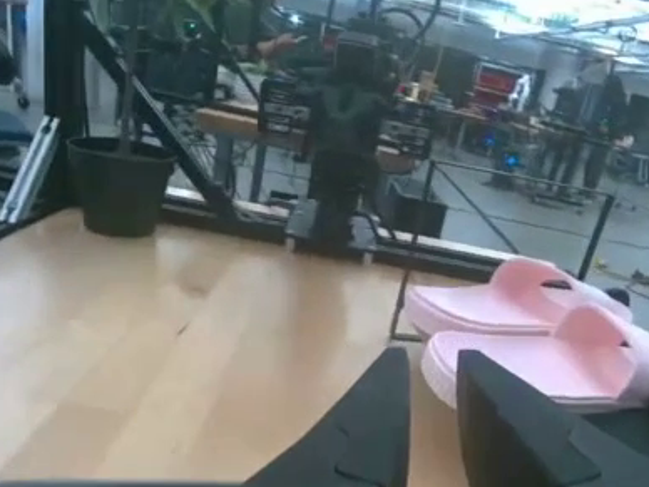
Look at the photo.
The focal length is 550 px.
lateral offset of the outer pink slide at <521, 300> from the gripper fingers? In meters, please. Format: JSON Count right as positive.
Answer: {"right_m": 0.128}
